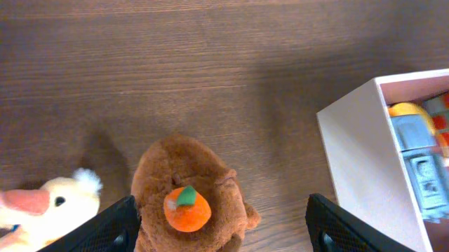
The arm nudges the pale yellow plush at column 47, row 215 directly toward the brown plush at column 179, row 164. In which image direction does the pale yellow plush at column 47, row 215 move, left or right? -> Right
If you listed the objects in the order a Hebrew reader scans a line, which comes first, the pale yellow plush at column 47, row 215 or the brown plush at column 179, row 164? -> The brown plush
